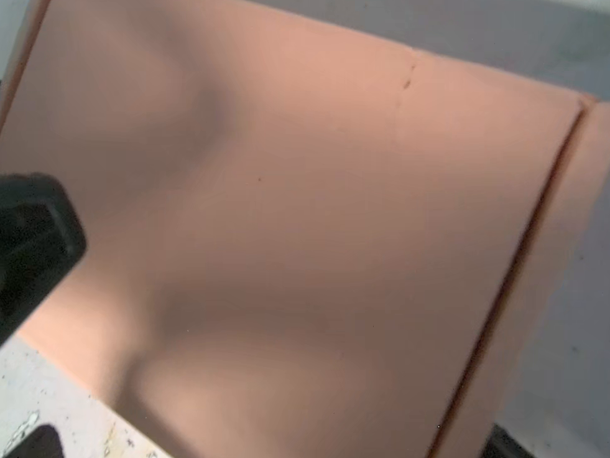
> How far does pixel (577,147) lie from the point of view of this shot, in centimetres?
8.2
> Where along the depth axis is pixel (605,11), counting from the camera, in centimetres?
11.9
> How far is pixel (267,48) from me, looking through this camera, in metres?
0.098
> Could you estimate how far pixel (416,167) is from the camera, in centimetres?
8.9
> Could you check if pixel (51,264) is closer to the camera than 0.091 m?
Yes.
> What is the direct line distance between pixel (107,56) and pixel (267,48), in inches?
1.9
